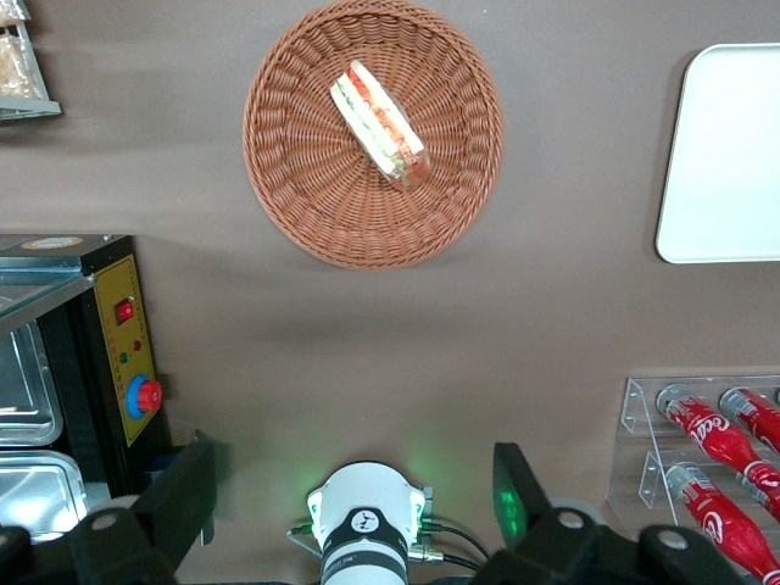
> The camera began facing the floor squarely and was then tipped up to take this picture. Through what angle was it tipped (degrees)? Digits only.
20
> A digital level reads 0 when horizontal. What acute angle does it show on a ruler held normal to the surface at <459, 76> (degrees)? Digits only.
28
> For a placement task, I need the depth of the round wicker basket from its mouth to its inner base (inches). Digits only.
1.8
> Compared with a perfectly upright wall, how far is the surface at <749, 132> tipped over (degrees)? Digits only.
90
